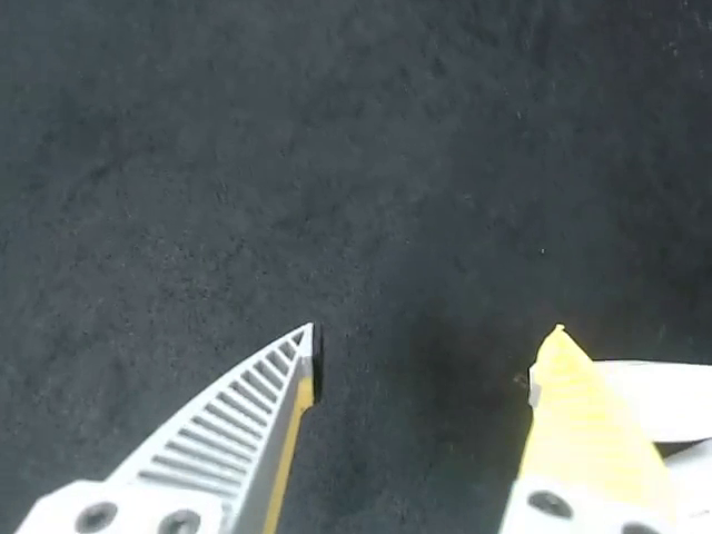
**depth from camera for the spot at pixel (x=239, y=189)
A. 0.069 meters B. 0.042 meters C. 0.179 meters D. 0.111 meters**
C

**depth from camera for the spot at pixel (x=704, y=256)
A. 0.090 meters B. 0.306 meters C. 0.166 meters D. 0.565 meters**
C

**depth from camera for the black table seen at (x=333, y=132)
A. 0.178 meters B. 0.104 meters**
A

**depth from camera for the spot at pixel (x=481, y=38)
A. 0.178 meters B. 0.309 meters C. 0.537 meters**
A

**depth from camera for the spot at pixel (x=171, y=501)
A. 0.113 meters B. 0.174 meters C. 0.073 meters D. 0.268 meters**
C

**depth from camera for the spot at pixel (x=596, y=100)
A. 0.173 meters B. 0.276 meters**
A

